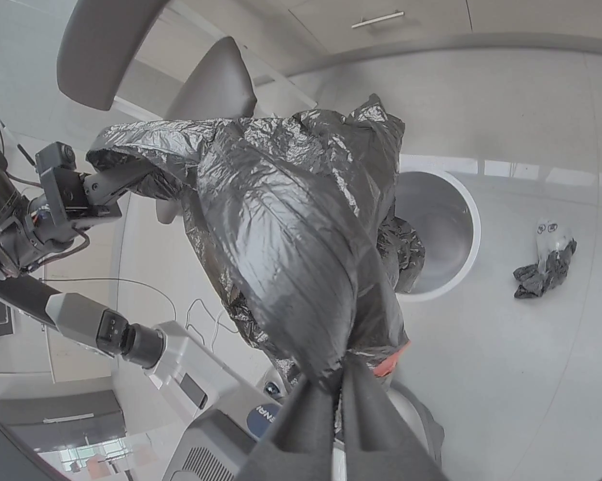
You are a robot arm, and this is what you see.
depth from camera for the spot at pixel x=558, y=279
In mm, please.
Roughly 332 mm.
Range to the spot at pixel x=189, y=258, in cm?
It's roughly 136.6 cm from the lens.
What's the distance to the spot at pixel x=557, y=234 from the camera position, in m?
Its depth is about 0.340 m.
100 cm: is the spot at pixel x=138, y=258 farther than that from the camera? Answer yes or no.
yes
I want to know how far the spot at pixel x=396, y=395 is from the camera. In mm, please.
Looks like 411 mm.
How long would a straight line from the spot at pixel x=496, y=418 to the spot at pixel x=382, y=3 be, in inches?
roughly 41.9 in
